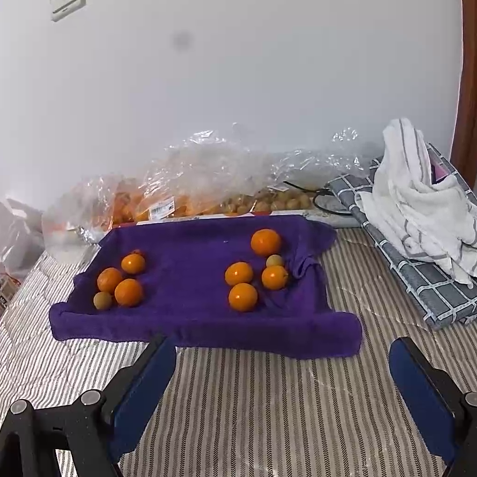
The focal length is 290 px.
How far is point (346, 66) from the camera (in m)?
0.440
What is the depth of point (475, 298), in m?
0.292
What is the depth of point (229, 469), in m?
0.193
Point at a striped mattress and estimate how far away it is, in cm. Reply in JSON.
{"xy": [257, 448], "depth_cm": 21.0}
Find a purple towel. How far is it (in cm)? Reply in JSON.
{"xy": [188, 255], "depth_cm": 42.3}
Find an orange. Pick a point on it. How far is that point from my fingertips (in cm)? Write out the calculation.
Where the fingertips would meet: at (283, 338), depth ≈ 12.9 cm
Orange: at (242, 297), depth ≈ 31.7 cm
Forward = object depth − fingertip depth = 31.7 − 12.9 = 18.8 cm
Right of the fingertips ≈ -4.4 cm
Down from the fingertips ≈ 0.6 cm
Straight-line distance = √(forward² + right² + down²) = √(18.8² + (-4.4)² + 0.6²) = 19.3 cm
